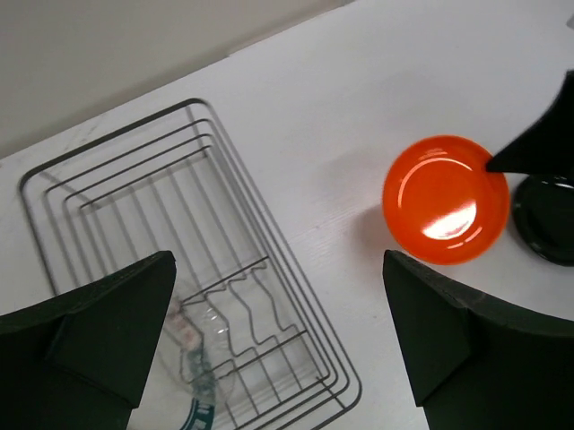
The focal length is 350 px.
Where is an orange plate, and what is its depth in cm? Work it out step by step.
Location: (445, 206)
Endpoints: (411, 147), (479, 254)
Span in pixels = √((479 - 411)² + (254 - 147)²) = 127 px
Real span ≈ 14.5 cm
Depth = focal length × real span / span in pixels = 350 × 14.5 / 127 = 40.0 cm
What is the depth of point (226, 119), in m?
0.560
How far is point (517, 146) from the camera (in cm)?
38.2
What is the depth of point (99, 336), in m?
0.093
